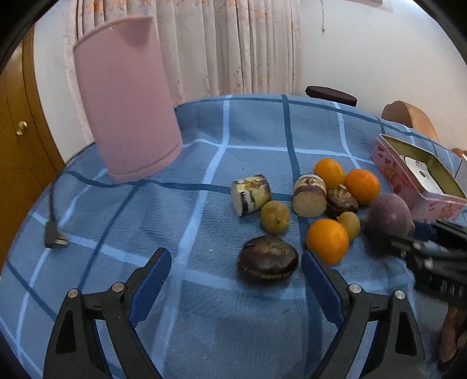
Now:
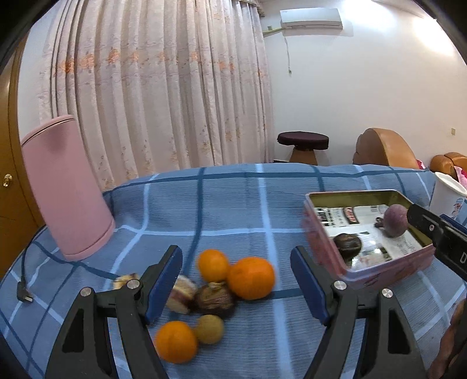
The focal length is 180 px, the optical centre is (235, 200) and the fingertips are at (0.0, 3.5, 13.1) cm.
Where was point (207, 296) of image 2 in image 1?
[339, 196]
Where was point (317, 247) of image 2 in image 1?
[393, 174]
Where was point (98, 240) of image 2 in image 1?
[169, 154]
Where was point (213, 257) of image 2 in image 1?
[334, 164]
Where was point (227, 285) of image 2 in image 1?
[348, 190]
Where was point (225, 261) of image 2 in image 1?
[342, 170]
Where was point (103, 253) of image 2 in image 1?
[181, 166]
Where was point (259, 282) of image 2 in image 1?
[374, 188]
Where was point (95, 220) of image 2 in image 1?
[168, 131]
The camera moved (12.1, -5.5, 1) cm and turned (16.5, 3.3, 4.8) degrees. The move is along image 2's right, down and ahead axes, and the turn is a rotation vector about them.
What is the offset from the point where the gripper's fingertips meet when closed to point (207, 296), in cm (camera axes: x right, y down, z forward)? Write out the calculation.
Same point in image 1: (339, 196)
Lens distortion: too large to triangulate
Estimated depth ~ 14.6 cm
Right of the camera ~ -2.5 cm
Down from the camera ~ 8.7 cm
Offset = (right, down, depth) - fingertips = (-2.5, 8.7, 14.6) - (0.0, 3.5, 13.1) = (-2.5, 5.2, 1.5) cm
Between the fingers? no
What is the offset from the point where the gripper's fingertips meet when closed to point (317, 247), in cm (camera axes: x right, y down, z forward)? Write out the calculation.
Same point in image 1: (393, 174)
Lens distortion: too large to triangulate
Estimated depth ~ 19.2 cm
Right of the camera ~ 9.7 cm
Down from the camera ~ 5.5 cm
Offset = (right, down, depth) - fingertips = (9.7, 5.5, 19.2) - (0.0, 3.5, 13.1) = (9.7, 2.0, 6.1) cm
Between the fingers? no
